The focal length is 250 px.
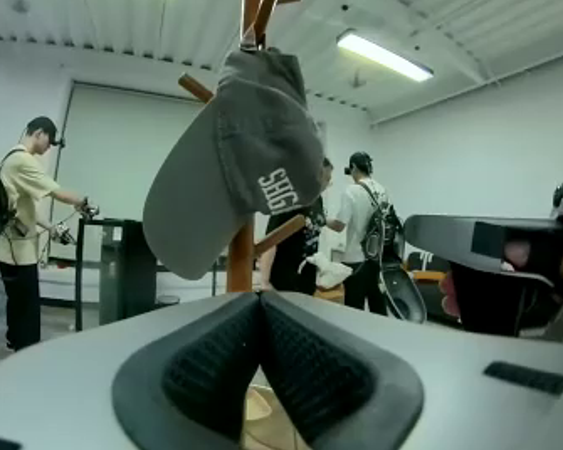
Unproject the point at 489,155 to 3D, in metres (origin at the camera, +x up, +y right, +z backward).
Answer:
(0.857, 3.040, -3.050)

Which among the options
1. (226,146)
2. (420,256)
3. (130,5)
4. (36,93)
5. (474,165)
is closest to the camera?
(226,146)

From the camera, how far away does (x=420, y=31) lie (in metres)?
1.948

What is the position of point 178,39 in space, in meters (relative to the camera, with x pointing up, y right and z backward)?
(2.211, -1.239, -2.378)

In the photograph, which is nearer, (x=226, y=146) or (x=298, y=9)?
(x=226, y=146)

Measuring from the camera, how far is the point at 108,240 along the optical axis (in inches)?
83.22

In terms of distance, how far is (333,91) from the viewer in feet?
12.876

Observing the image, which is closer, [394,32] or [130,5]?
[130,5]

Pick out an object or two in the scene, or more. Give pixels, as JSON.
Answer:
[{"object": "cap", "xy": [232, 168]}]

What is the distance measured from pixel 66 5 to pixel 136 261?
287.1 centimetres

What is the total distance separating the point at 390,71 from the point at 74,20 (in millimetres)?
4252

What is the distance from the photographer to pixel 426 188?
395.9 centimetres

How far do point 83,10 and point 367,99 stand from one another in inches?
180.37

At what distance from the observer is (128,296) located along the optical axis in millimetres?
2295

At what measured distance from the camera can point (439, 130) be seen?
3651 mm

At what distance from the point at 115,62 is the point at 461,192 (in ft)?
17.804

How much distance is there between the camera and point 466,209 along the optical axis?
11.264 feet

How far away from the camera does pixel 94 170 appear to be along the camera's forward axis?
9.650ft
